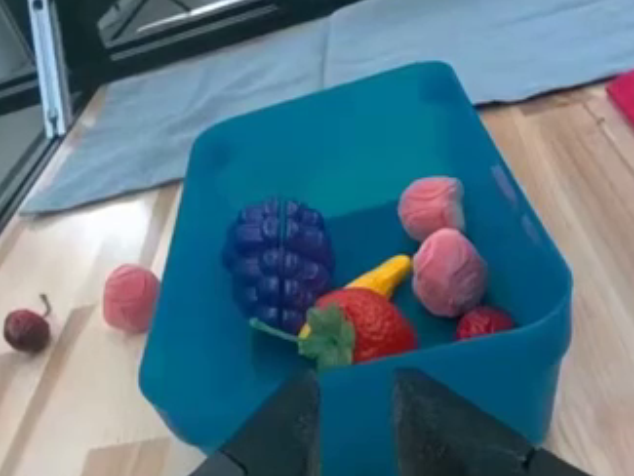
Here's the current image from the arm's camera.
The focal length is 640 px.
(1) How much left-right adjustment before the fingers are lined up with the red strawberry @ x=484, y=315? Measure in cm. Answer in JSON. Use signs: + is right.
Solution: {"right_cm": 6}
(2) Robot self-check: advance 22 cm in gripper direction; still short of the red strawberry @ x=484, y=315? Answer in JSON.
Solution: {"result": false}
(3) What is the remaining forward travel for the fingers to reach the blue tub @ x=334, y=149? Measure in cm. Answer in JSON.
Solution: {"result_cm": 23}
